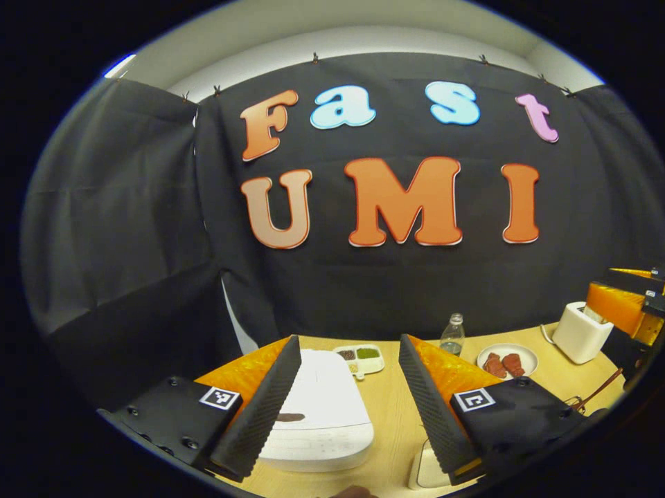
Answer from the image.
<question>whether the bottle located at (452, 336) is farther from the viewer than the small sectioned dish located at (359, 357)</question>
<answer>No</answer>
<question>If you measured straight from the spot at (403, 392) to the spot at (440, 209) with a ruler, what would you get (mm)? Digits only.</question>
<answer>594</answer>
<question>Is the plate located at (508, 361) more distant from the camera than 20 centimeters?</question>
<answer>Yes</answer>
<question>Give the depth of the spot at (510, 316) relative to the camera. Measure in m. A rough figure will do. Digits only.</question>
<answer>0.56</answer>
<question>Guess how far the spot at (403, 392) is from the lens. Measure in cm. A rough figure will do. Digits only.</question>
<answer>43</answer>
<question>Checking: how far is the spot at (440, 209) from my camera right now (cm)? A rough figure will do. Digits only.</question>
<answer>59</answer>
